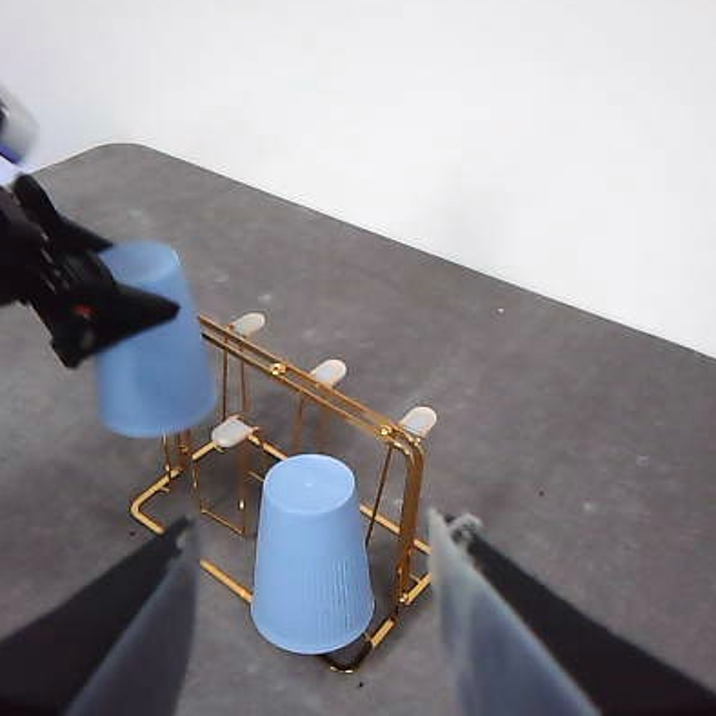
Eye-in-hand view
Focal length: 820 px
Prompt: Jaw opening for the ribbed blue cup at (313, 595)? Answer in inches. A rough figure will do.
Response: 3 in.

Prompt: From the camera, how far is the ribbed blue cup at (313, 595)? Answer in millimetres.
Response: 494 mm.

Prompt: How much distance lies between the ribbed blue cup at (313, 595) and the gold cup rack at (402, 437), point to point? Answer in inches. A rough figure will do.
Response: 4 in.

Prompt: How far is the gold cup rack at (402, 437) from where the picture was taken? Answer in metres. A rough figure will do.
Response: 0.50 m.

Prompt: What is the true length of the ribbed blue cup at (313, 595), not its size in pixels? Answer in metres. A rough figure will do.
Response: 0.12 m.

